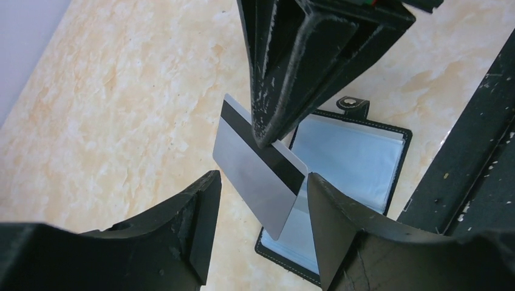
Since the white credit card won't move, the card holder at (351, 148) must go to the left in the image to meet it.
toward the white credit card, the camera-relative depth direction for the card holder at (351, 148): closer
